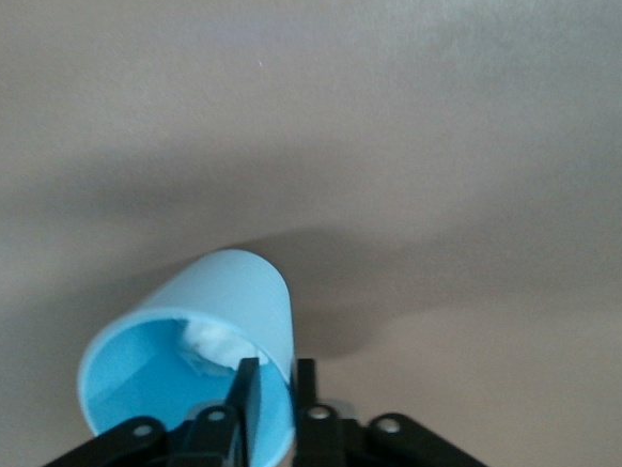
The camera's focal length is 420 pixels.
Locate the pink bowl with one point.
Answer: I can't see the pink bowl here.
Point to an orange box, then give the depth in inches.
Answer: I don't see any orange box in this image.
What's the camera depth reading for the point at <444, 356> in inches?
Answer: 9.0 inches
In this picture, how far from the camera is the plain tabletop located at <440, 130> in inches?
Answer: 7.4 inches
